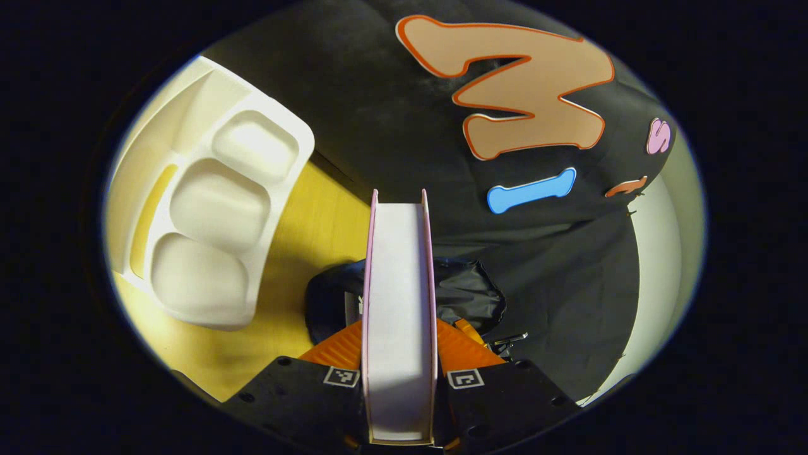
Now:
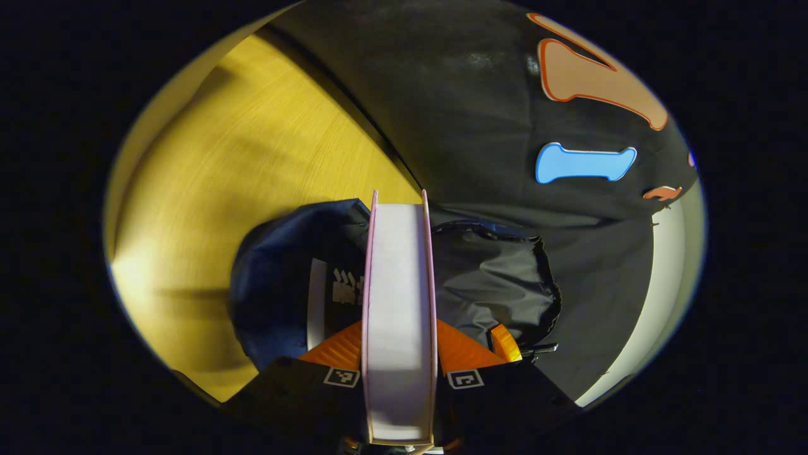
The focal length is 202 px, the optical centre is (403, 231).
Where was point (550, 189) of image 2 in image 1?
[508, 215]
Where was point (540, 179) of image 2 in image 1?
[496, 211]
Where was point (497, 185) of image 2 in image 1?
[464, 220]
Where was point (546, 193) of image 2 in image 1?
[507, 218]
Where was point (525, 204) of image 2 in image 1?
[493, 228]
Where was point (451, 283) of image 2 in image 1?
hidden
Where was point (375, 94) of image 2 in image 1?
[362, 179]
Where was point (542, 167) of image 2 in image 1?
[493, 203]
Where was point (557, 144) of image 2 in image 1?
[498, 187]
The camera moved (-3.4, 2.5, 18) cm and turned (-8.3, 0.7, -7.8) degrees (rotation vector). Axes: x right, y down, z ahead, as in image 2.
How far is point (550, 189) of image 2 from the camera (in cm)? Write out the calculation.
Match in image 1: (508, 215)
Lens distortion: too large to triangulate
Depth by eye: about 42.4 cm
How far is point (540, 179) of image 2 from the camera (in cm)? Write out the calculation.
Match in image 1: (496, 211)
Lens distortion: too large to triangulate
Depth by eye: about 39.0 cm
